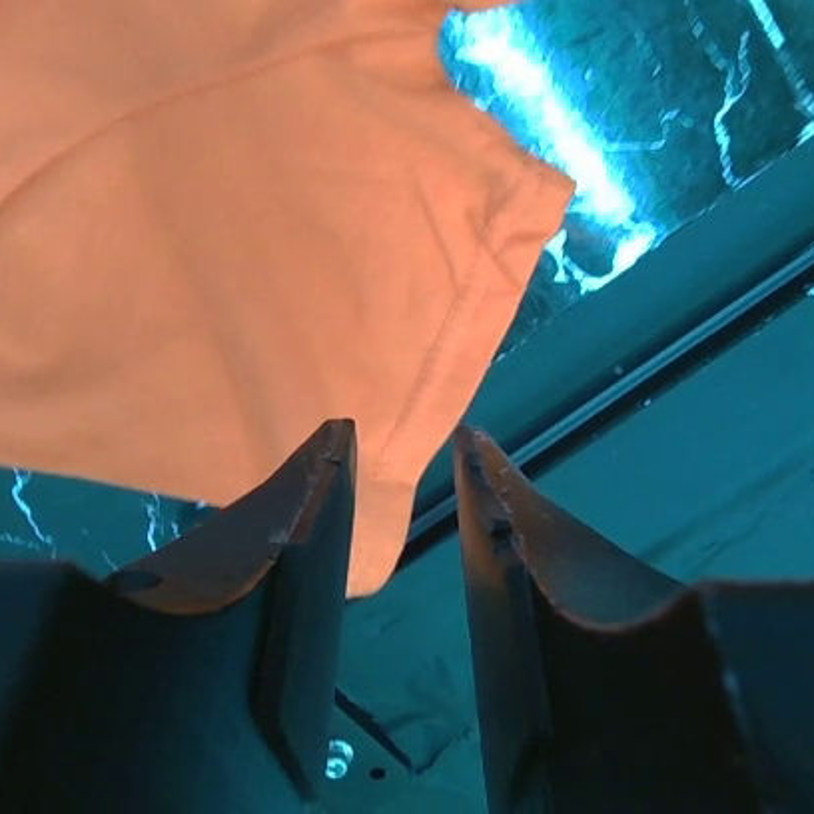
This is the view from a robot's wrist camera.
How far must the jaws travel forward to reach the level of the orange t-shirt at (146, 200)? Report lengths in centimetres.
9.3 centimetres in the pointing direction.

left/right distance from the fingertips to the orange t-shirt
Report lengths in centimetres.
Should be 7.5 centimetres to the left.

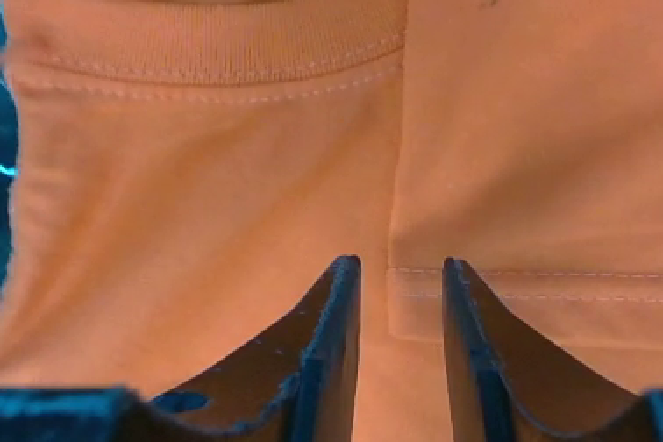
How far must the jaws travel forward to reach the level of the orange t-shirt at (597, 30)? Report lengths in centimetres.
5.1 centimetres in the pointing direction.

left/right distance from the fingertips to the orange t-shirt
Report lengths in centimetres.
Should be 4.7 centimetres to the right.

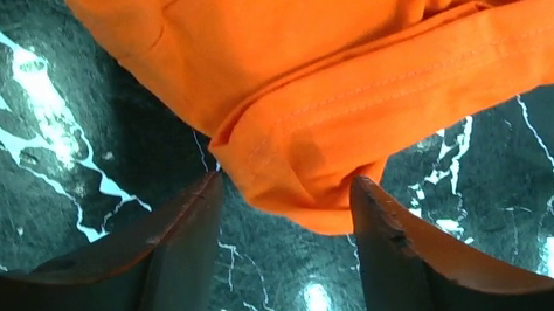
How far must the jaws travel forward to reach the level of the orange t-shirt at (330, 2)? Report lengths in centimetres.
5.7 centimetres in the pointing direction.

left/right distance from the fingertips to the orange t-shirt
Report lengths in centimetres.
Should be 1.5 centimetres to the right.

